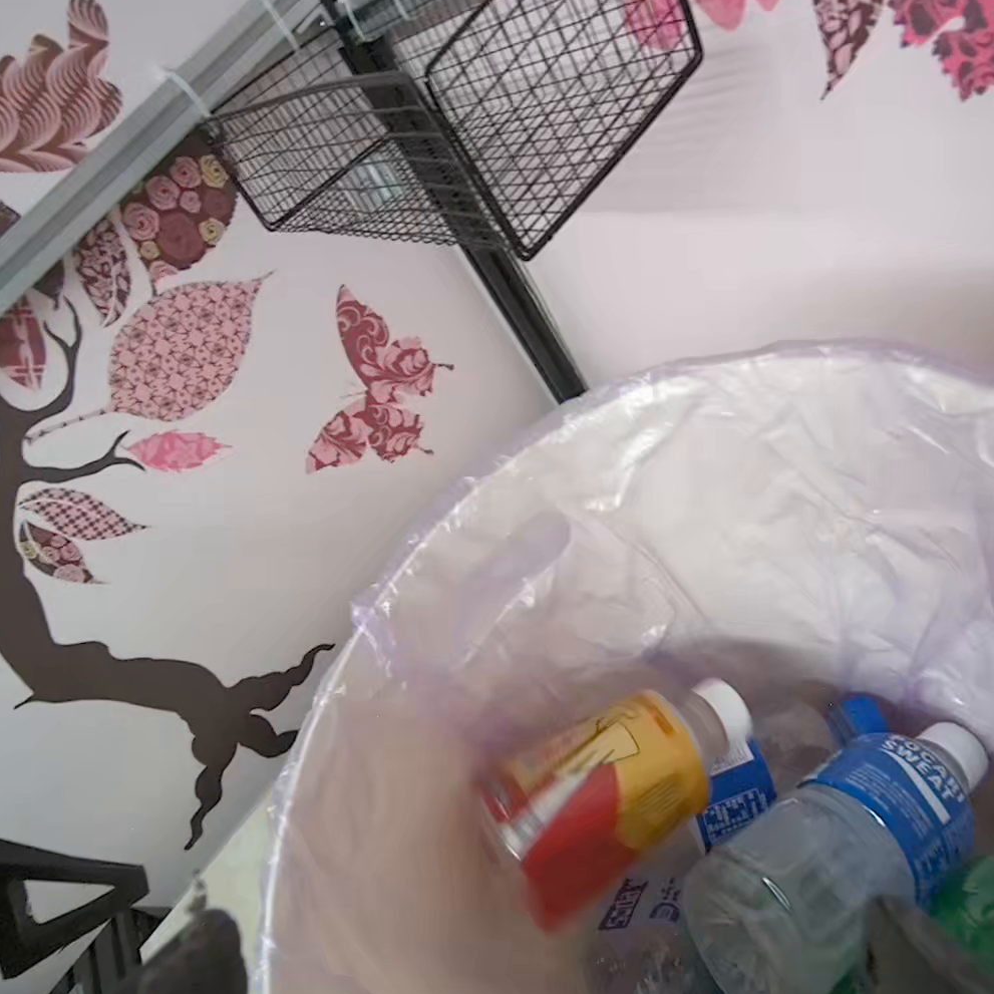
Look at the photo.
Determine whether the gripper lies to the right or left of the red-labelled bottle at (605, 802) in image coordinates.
left
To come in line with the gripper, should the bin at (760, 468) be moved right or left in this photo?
left
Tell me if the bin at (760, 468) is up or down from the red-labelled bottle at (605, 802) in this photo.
up
